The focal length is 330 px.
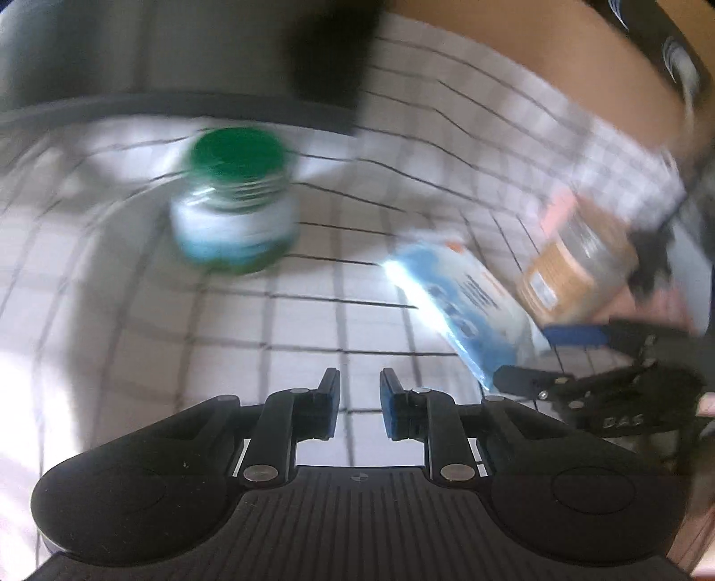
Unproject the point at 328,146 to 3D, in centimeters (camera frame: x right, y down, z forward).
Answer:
(-2.9, -13.0, 27.9)

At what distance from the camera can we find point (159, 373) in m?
0.155

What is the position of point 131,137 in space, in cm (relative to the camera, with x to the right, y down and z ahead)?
(-21.2, -14.3, 23.2)

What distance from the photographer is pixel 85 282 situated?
0.433ft

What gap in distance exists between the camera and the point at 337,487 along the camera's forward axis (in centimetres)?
5.7

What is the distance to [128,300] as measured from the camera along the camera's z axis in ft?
0.518

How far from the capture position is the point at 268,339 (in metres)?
0.191

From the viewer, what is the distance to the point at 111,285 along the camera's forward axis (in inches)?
5.80

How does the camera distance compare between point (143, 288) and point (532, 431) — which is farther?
point (143, 288)

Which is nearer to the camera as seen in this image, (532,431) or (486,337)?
(532,431)

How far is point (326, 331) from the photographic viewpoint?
205 mm

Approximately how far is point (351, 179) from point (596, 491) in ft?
0.909

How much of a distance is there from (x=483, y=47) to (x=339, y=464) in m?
0.350

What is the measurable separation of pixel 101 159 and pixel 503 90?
402 millimetres

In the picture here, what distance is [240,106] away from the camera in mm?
176

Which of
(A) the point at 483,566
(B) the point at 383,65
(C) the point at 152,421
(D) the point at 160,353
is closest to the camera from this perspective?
(A) the point at 483,566

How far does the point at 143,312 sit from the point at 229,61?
0.516 ft

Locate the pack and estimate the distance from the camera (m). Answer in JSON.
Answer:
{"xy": [460, 309], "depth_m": 0.232}
